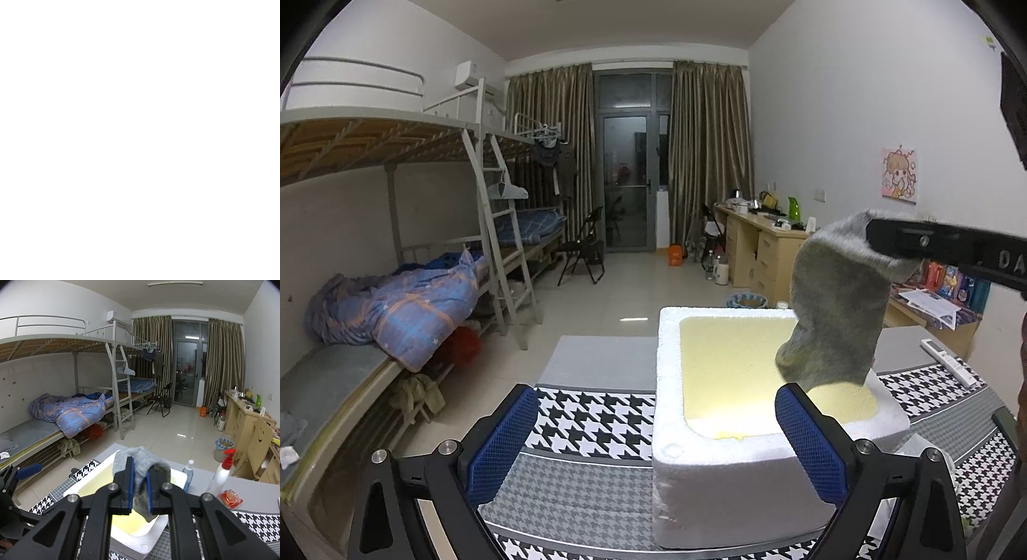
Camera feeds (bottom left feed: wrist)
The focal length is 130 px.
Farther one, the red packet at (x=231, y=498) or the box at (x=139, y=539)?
The red packet

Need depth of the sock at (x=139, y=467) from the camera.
0.11 meters

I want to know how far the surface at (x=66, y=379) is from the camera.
2.12 meters

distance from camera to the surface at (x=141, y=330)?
3.42 meters

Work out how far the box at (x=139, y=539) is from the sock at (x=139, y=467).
0.12 meters

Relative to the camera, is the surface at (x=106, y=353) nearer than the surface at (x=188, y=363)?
Yes

